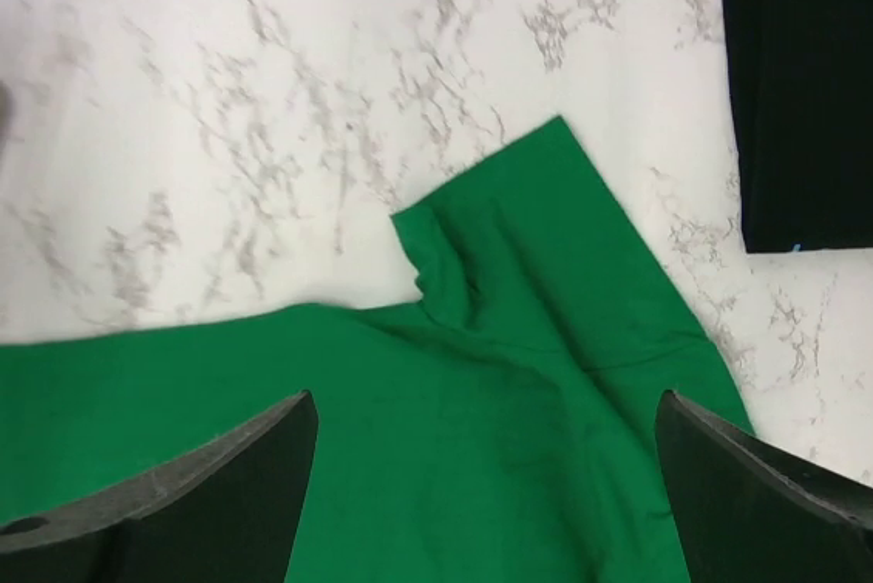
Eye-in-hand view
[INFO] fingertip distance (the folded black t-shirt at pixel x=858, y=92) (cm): 35.0
